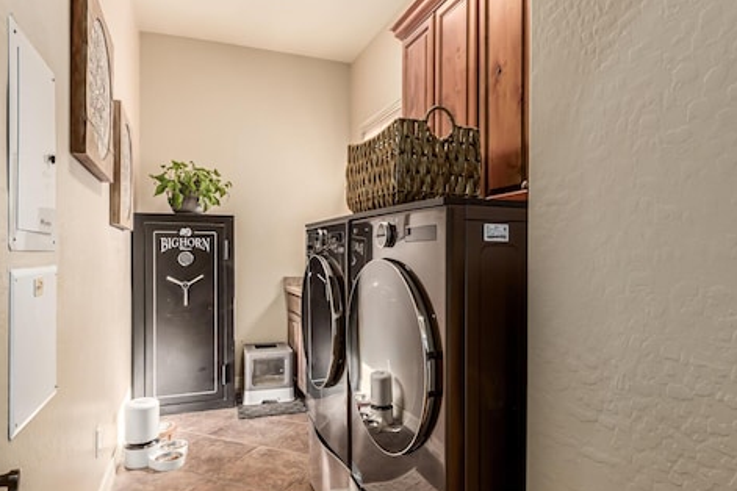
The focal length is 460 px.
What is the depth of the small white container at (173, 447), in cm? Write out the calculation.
Edges: (158, 448), (188, 446)
True span ~ 17.8 cm
Apparent span = sqrt((188 - 158)**2 + (448 - 446)**2) = 30 px
Depth = focal length * true span / apparent span = 460 * 17.8 / 30 = 272.9 cm
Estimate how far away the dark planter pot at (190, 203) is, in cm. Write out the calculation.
Edges: (169, 204), (205, 205)
True span ~ 28.9 cm
Apparent span = sqrt((205 - 169)**2 + (205 - 204)**2) = 36 px
Depth = focal length * true span / apparent span = 460 * 28.9 / 36 = 369.3 cm
